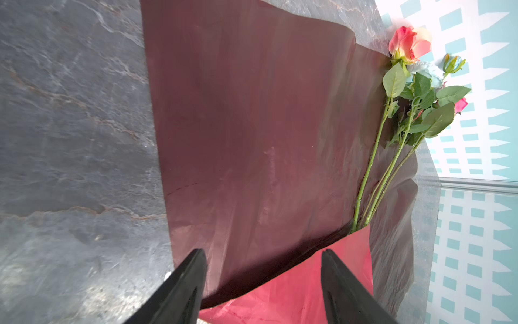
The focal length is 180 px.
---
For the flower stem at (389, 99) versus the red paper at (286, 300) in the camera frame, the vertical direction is up.
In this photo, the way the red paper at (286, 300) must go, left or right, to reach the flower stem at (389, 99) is right.
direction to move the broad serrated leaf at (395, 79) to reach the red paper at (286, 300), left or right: left
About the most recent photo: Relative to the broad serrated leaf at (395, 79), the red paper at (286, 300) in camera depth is closer.
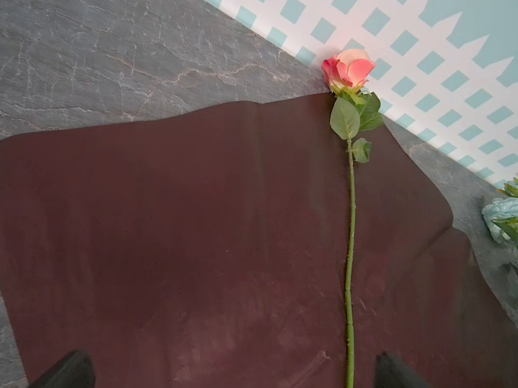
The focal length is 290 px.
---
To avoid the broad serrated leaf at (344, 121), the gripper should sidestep left.
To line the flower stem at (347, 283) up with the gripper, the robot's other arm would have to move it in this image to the left.
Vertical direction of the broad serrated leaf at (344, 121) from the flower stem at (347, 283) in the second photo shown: up
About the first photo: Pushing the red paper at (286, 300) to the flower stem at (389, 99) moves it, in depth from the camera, farther
